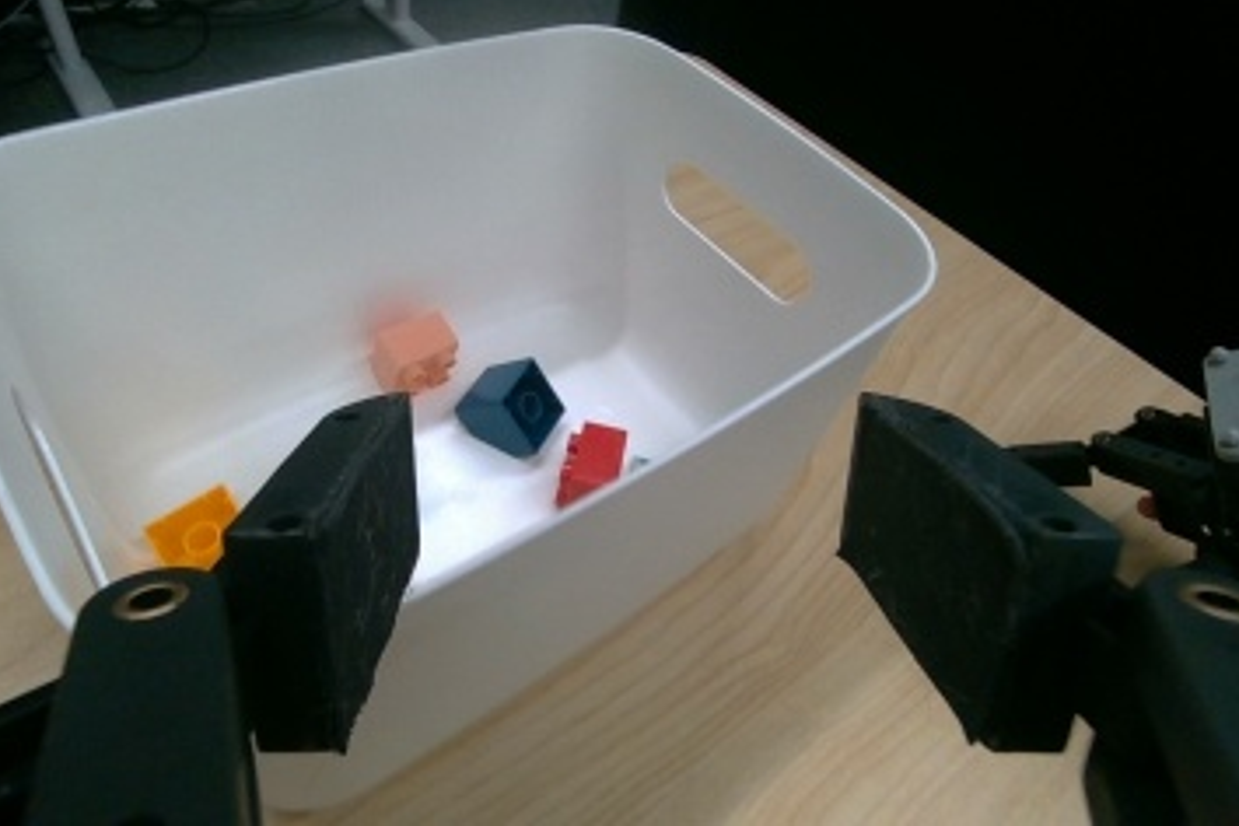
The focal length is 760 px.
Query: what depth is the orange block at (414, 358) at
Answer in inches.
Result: 13.0
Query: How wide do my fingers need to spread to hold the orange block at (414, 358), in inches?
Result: 1.6
